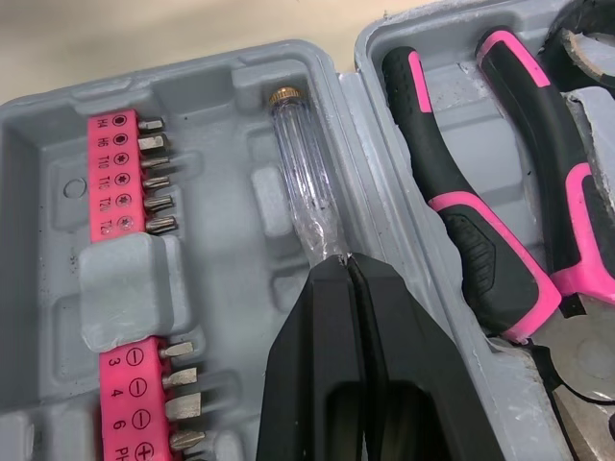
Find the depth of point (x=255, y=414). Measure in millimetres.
101
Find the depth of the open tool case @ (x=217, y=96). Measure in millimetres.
136
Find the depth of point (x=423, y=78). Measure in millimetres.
129
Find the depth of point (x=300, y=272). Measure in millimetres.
116
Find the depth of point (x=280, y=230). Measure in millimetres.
116
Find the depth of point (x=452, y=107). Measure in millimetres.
135
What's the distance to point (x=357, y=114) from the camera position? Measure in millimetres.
125
